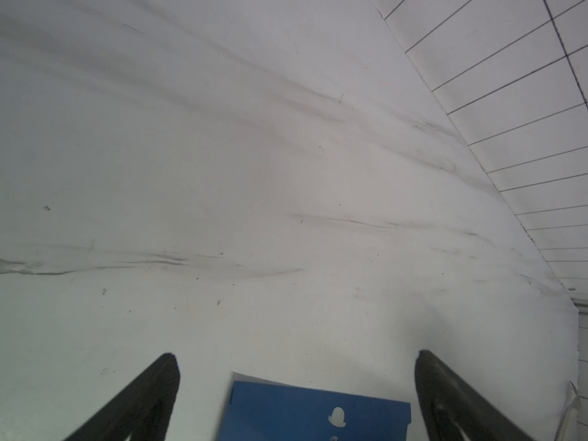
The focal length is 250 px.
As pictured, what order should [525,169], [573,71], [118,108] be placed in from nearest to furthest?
[118,108] → [573,71] → [525,169]

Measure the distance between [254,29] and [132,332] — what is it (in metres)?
0.263

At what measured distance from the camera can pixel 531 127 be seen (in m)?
0.407

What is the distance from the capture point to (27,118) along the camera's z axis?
0.138 meters

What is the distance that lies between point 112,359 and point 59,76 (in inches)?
6.73

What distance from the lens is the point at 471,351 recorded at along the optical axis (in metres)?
0.383

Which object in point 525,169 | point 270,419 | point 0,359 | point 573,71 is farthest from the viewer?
point 525,169

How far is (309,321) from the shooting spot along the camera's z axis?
9.10 inches

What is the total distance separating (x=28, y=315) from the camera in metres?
0.129

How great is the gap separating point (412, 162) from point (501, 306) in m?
0.312

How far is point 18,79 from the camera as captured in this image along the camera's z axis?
13.7 centimetres

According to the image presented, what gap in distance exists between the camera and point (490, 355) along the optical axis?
16.27 inches

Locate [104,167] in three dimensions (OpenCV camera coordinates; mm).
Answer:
(-126, -33, 157)

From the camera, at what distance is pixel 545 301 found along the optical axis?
1.909 feet

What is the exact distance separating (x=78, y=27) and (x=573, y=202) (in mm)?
724

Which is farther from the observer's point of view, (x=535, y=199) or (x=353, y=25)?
(x=535, y=199)

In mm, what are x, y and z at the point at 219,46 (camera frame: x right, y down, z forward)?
(-66, -143, 213)

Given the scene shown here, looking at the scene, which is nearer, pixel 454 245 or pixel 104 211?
pixel 104 211

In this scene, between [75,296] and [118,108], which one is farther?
[118,108]

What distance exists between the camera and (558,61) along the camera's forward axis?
33.3 cm

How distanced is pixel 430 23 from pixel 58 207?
18.21 inches

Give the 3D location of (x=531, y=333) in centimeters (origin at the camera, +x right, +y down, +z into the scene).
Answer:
(47.0, 21.0, 51.7)

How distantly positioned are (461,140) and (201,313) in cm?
49.1
